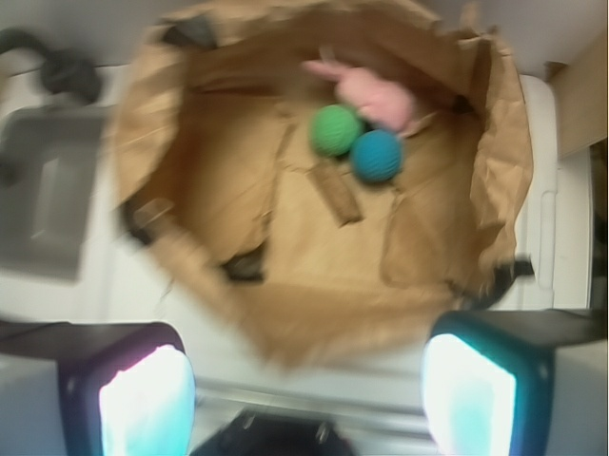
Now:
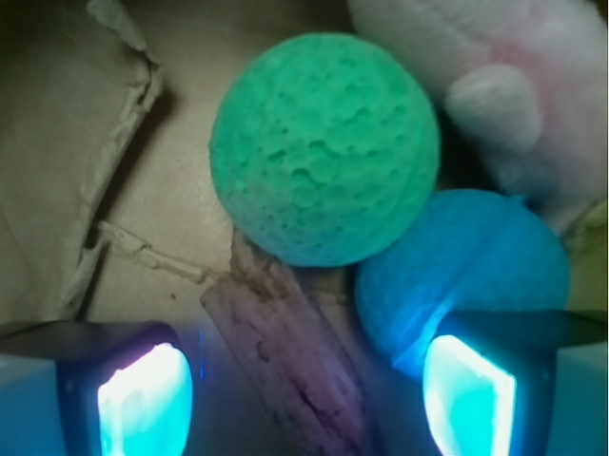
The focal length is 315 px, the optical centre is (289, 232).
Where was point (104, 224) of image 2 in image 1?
[278, 160]
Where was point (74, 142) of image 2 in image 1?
[265, 139]
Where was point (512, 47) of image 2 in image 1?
[368, 102]
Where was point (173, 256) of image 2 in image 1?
[297, 166]
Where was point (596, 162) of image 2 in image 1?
[393, 120]
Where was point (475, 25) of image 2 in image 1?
[360, 99]
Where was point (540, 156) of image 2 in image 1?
[380, 122]
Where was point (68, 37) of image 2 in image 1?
[258, 110]
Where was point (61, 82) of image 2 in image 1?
[258, 123]
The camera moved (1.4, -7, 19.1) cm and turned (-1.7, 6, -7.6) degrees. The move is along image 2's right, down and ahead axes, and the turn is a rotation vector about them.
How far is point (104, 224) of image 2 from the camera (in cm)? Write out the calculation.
Match in image 1: (278, 160)
Lens distortion: small
Corrected for the turn = (278, 160) rotated by (1.7, -6, 7.6) degrees = (255, 146)
Disparity in x = 255 − 104 = 151 px
Pixels from centre = 255 − 289 = -34 px
Depth = (focal length × move right − pixels from centre × move ahead) ÷ disparity = (315 × 1.4 − (-34) × 19.1) ÷ 151 = (441 − (-649.4)) ÷ 151 = 1090.4 ÷ 151 = 7.2 cm
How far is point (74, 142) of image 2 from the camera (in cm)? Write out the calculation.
Match in image 1: (265, 139)
Lens distortion: too large to triangulate
Estimated depth ≈ 7.1 cm
